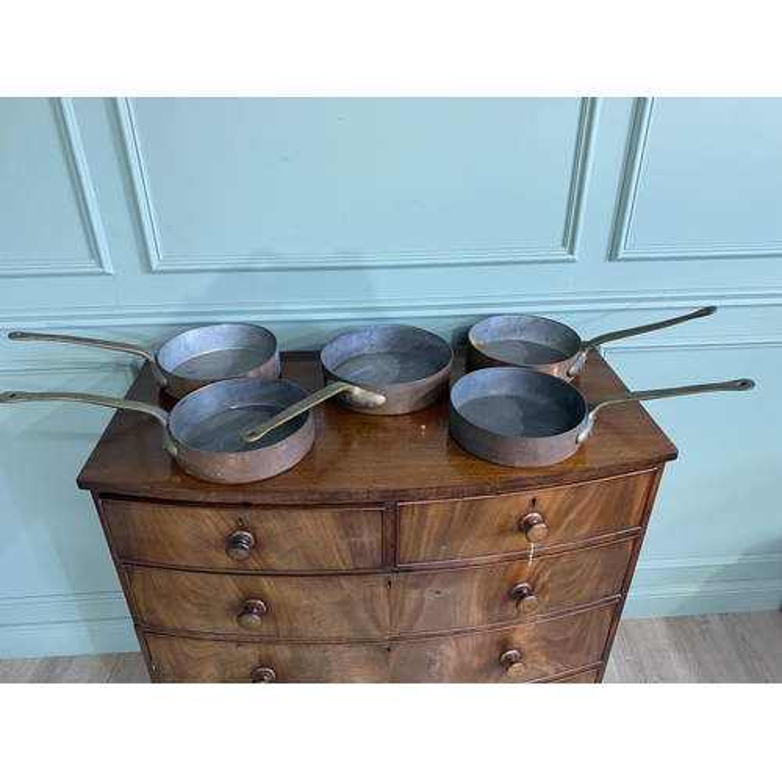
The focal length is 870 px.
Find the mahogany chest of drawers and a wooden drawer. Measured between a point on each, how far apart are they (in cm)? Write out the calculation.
Mahogany chest of drawers: pixel (379, 548), depth ~ 151.3 cm
Wooden drawer: pixel (374, 596), depth ~ 156.3 cm
Difference across the image ~ 9.7 cm
Depth difference = 156.3 - 151.3 = 5.0 cm
Distance = sqrt(difference across the image**2 + depth difference**2) = sqrt(9.7**2 + 5.0**2) = 10.9 cm
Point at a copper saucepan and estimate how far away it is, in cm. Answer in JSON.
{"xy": [537, 413], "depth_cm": 159.0}
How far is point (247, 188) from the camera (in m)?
1.651
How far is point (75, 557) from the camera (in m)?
2.031
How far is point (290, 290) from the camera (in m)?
1.751
